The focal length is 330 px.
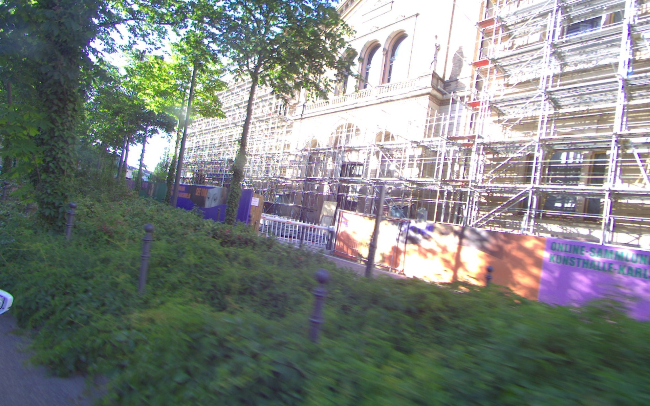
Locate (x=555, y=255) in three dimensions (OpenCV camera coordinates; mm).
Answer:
(6322, 1168, 9227)

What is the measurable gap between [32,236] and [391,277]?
9.21 metres

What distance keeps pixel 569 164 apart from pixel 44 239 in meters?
19.4

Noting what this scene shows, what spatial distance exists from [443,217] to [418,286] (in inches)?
284

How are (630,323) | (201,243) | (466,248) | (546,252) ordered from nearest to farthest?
(201,243), (630,323), (546,252), (466,248)

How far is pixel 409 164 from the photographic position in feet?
64.6

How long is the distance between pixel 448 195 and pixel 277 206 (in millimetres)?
14422

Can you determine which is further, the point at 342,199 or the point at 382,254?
the point at 342,199

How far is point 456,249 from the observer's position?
11.2m

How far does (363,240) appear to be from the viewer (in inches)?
565

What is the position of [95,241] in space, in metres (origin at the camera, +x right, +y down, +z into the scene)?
(-3.92, 0.47, 5.68)

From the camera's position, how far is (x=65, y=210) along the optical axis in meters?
5.47

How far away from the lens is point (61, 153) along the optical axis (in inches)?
219

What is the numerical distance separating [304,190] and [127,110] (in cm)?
1156

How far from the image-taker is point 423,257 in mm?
12021

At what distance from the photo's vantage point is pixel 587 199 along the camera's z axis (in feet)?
49.6

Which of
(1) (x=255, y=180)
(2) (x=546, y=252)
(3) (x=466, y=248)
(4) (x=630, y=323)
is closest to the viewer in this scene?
(4) (x=630, y=323)

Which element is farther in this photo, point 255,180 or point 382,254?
point 255,180

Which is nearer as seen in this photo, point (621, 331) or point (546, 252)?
point (621, 331)

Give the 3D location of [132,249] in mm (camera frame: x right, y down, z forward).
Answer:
(-3502, 641, 6022)

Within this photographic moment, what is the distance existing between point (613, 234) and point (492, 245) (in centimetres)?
782

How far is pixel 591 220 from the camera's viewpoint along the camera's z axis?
1484 centimetres

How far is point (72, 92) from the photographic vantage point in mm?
5566
